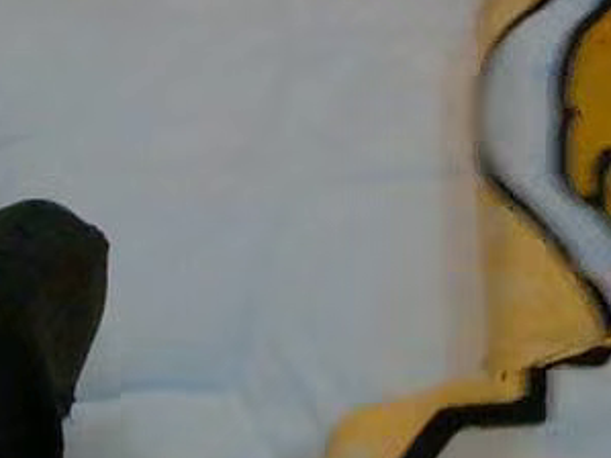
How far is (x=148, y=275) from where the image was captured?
32.4cm

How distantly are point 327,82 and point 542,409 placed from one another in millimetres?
236

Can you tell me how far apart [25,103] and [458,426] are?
344 millimetres

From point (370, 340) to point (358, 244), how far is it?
43mm

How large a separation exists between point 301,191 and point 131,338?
0.285 ft

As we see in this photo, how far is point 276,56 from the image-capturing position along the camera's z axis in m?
0.414

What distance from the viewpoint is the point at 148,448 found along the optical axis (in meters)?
0.278

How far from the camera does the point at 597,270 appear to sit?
0.227m

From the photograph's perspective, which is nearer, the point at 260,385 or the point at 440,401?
the point at 440,401

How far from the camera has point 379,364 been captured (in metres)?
0.265

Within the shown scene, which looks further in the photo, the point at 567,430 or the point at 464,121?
the point at 464,121

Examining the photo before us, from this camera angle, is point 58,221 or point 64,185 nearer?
point 58,221

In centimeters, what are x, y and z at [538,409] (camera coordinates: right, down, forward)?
(5.0, 3.8, 17.8)

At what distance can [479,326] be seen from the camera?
10.40 inches

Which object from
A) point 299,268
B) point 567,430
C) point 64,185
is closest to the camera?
point 567,430

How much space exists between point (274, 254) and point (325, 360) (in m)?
0.054

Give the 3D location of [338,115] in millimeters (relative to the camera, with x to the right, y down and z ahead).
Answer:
(15, -50, 363)

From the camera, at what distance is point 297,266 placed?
30.3 cm

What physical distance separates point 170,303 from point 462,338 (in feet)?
0.363

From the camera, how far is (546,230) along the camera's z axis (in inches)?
9.45

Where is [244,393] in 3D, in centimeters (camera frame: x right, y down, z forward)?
(-2.0, 5.4, 27.5)

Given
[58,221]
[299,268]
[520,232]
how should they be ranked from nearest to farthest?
[58,221] → [520,232] → [299,268]

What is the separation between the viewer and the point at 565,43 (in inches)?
10.84
